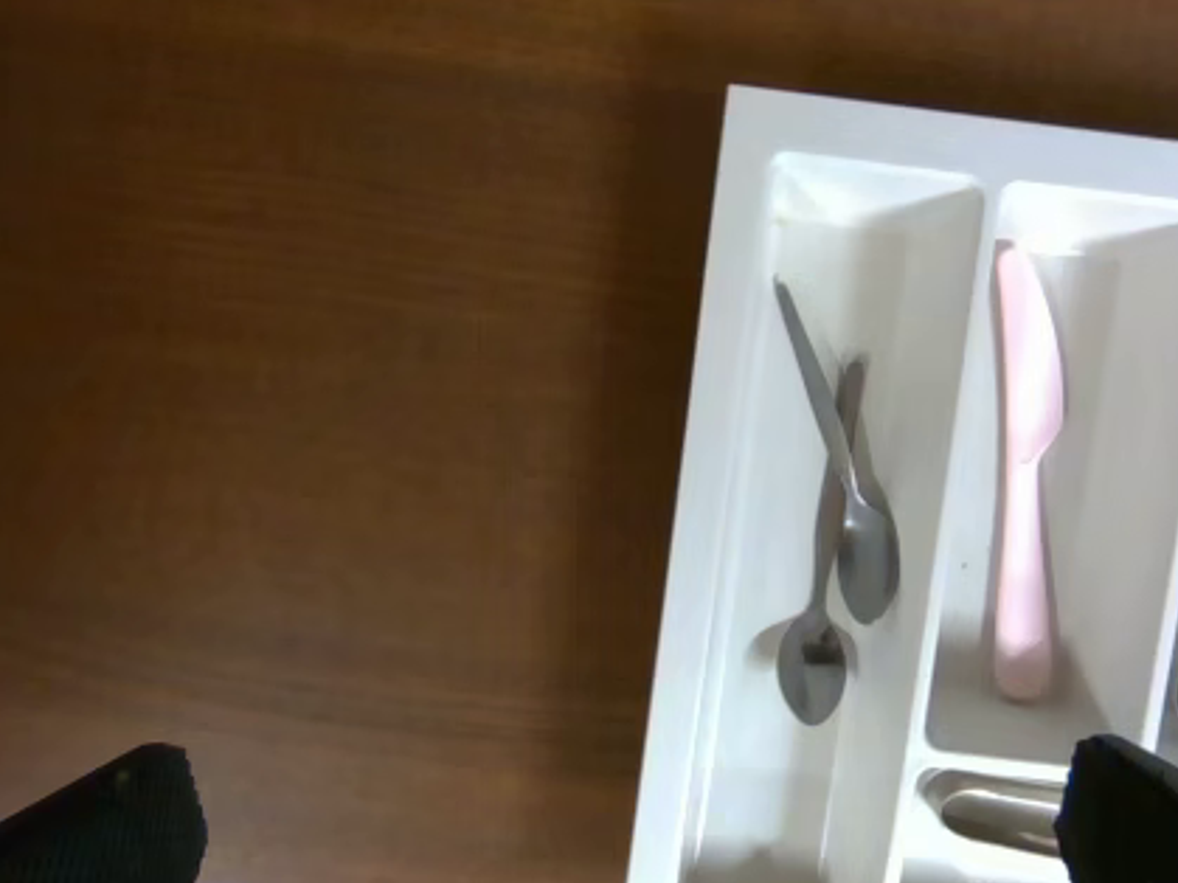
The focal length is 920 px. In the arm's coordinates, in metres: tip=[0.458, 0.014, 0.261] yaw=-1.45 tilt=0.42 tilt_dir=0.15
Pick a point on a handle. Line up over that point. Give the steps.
Handle: pixel (1024, 636)
Where the gripper would land: (644, 523)
Error right in the picture ≈ 0.150 m
Error up in the picture ≈ -0.042 m
Picture right, in the arm's axes = (cos(yaw), sin(yaw)) = (cos(-1.45), sin(-1.45)) = (0.121, -0.993)
Picture up, in the arm's axes = (-sin(yaw), cos(yaw)) = (0.993, 0.121)
Move = error right · picture right + error up · picture up = 0.150 · (0.121, -0.993) + (-0.042) · (0.993, 0.121) = (-0.024, -0.154) m
New position = tip + move = (0.458, 0.014) + (-0.024, -0.154) = (0.434, -0.140) m
Distance to move = √((-0.024)² + (-0.154)²) = 0.156 m
Lined up to begin with (within 0.02 m)? 0.156 ≥ 0.02, so no
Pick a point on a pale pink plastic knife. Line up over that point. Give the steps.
Pale pink plastic knife: pixel (1033, 347)
Where the gripper would land: (644, 523)
Error right in the picture ≈ 0.150 m
Error up in the picture ≈ 0.070 m
Picture right, in the arm's axes = (cos(yaw), sin(yaw)) = (cos(-1.45), sin(-1.45)) = (0.121, -0.993)
Picture up, in the arm's axes = (-sin(yaw), cos(yaw)) = (0.993, 0.121)
Move = error right · picture right + error up · picture up = 0.150 · (0.121, -0.993) + 0.070 · (0.993, 0.121) = (0.088, -0.140) m
New position = tip + move = (0.458, 0.014) + (0.088, -0.140) = (0.546, -0.126) m
Distance to move = √(0.088² + (-0.140)²) = 0.165 m
Lined up to begin with (within 0.02 m)? 0.165 ≥ 0.02, so no
